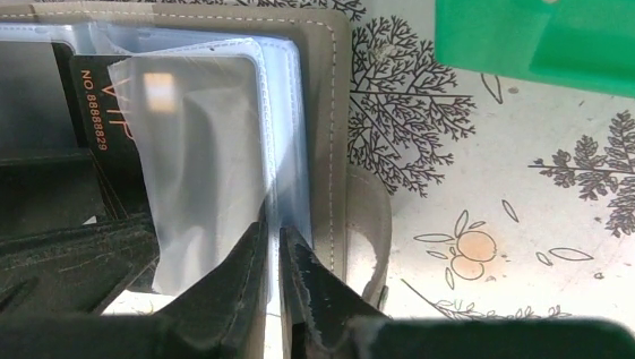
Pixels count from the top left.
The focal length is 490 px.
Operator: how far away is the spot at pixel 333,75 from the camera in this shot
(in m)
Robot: The camera is 0.124 meters from the spot at pixel 333,75.
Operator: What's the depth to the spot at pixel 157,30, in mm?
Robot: Roughly 131 millimeters from the viewpoint.
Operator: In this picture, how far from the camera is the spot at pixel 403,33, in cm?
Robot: Looks like 11.8 centimeters.
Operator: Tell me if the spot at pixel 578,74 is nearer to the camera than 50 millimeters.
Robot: no
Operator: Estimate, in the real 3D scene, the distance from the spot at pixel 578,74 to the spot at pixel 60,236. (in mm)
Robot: I get 123 millimeters.
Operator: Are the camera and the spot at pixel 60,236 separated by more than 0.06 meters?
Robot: yes
